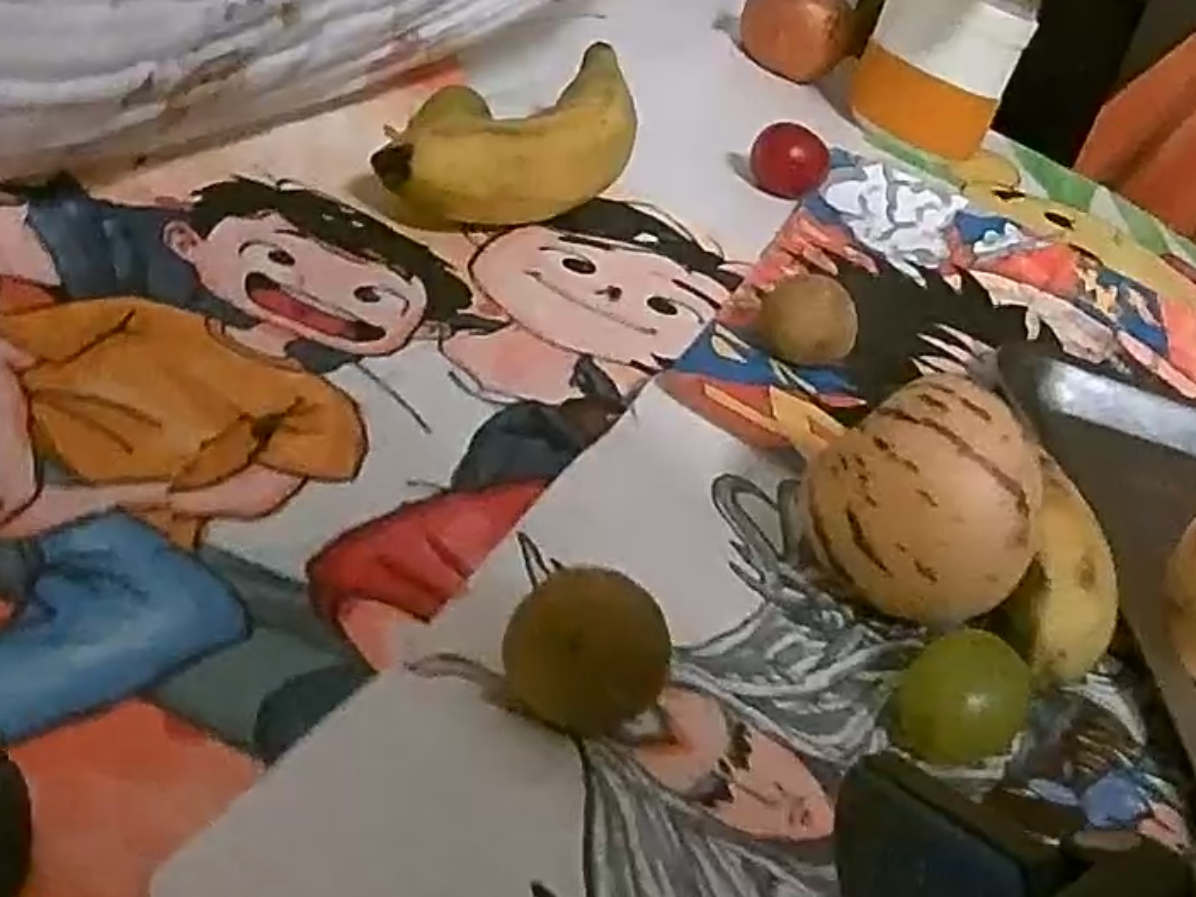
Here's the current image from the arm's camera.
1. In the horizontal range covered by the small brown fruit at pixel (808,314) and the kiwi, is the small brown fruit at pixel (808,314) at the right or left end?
right
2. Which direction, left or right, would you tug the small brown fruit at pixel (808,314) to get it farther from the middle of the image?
right
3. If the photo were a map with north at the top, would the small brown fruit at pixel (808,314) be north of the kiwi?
yes
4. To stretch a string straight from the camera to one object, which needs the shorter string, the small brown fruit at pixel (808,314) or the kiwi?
the kiwi
